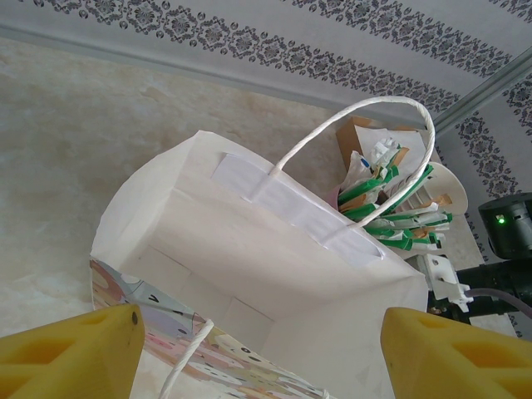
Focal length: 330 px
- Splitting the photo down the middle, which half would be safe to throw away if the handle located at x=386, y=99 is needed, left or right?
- left
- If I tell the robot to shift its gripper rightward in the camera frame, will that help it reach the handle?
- yes
